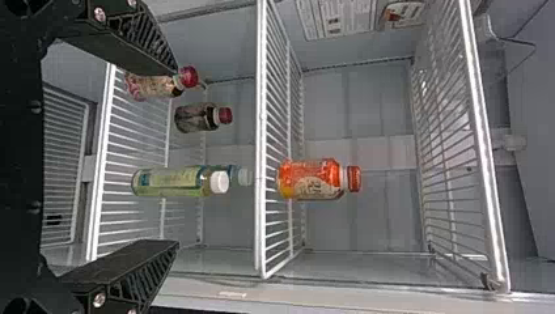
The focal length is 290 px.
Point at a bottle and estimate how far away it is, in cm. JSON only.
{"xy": [313, 179], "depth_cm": 44.3}
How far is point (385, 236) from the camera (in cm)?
67.9
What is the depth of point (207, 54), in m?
0.68
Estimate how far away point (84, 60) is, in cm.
69.5
